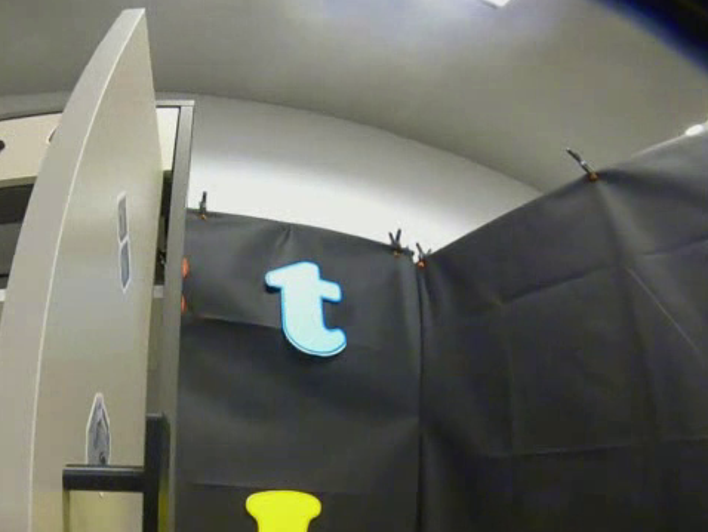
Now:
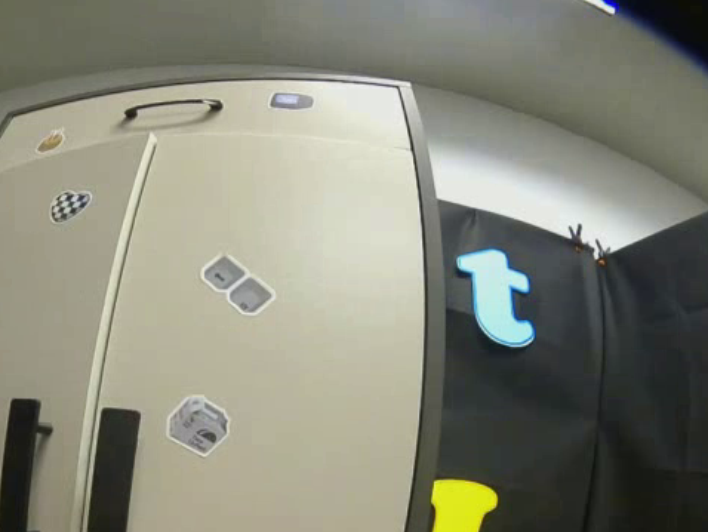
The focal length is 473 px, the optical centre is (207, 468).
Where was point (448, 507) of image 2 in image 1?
[270, 518]
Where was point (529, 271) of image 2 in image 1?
[342, 280]
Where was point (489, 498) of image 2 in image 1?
[312, 505]
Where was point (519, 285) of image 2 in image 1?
[330, 294]
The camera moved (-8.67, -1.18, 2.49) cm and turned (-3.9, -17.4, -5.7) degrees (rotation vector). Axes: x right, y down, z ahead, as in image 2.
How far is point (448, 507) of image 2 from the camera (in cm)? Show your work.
Same point in image 1: (270, 518)
Lens distortion: too large to triangulate
Depth by eye ≈ 91.6 cm
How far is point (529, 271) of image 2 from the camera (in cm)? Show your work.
Same point in image 1: (342, 280)
Lens distortion: too large to triangulate
Depth by eye ≈ 87.2 cm
